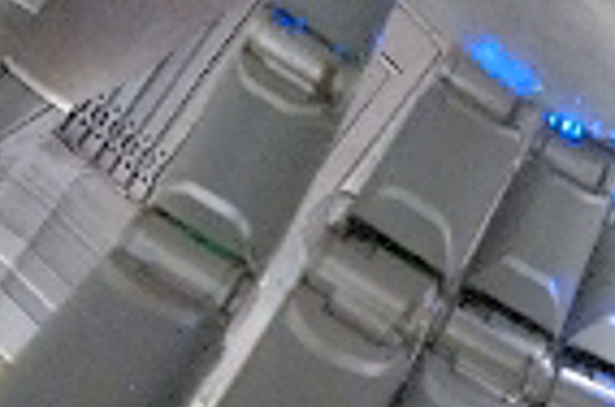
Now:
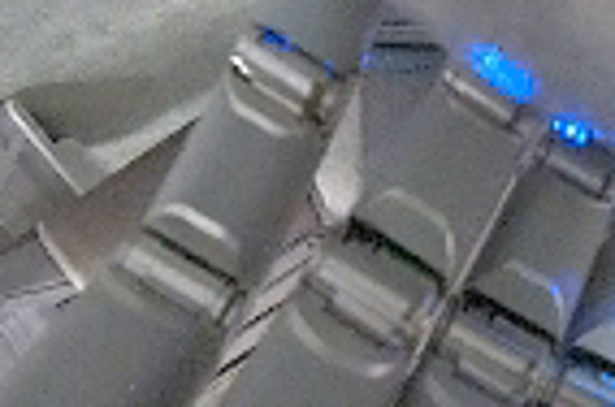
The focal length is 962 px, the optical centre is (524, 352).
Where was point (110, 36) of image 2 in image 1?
out of view
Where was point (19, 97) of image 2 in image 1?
out of view
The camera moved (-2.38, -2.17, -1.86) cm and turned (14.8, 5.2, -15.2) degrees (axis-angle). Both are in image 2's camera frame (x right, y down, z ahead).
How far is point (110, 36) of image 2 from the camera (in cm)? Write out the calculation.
Same point in image 1: out of view, so can't triangulate
Estimated depth ≈ 62.7 cm
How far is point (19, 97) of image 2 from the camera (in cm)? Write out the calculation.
Same point in image 1: out of view, so can't triangulate
Estimated depth ≈ 62.7 cm
